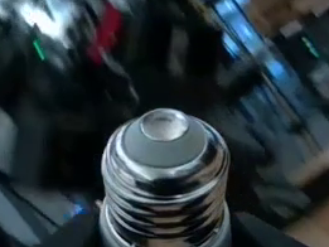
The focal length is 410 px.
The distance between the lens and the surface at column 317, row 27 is 2.71 meters.
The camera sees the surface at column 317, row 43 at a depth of 2.68 meters.
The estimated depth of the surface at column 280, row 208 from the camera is 0.62 meters.
